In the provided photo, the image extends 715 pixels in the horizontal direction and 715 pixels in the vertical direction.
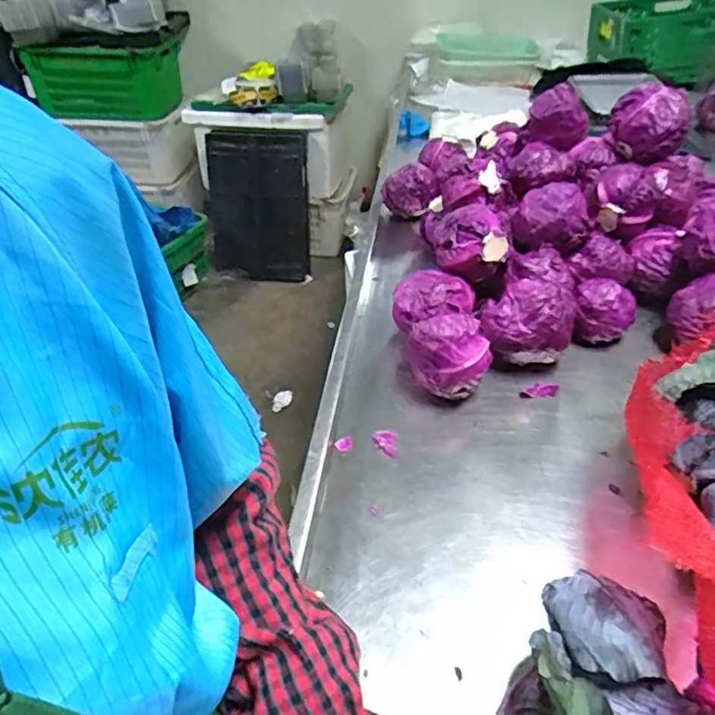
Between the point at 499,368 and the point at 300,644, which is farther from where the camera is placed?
the point at 499,368

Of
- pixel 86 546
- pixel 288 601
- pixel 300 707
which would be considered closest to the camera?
pixel 86 546

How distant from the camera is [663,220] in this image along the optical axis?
0.984 m

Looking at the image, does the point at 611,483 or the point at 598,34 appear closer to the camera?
the point at 611,483

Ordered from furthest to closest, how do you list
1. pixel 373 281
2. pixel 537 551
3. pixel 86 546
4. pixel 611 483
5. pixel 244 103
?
pixel 244 103
pixel 373 281
pixel 611 483
pixel 537 551
pixel 86 546

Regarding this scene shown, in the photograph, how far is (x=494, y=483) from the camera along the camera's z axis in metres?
0.697

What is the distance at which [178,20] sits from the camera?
243.3 centimetres

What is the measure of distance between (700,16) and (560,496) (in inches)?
62.45

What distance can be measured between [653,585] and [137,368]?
0.593 m

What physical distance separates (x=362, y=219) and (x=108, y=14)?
1.320m

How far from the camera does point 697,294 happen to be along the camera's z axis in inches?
32.63

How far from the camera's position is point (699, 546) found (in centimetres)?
49.7

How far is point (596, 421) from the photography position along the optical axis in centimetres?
76.0

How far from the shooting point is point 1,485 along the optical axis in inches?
7.17

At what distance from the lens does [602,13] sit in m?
1.721

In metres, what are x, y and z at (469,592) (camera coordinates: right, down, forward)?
(0.113, 0.238, 0.593)

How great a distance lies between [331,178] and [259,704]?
2154 millimetres

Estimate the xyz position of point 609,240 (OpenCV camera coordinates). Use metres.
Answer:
(0.393, -0.183, 0.914)

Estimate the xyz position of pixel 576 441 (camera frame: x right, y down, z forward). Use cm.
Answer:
(27.6, 10.6, 73.7)

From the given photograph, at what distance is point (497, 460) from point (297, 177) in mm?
1740

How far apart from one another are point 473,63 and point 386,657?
1.687 metres

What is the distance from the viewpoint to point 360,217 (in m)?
2.174

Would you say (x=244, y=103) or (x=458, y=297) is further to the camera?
(x=244, y=103)
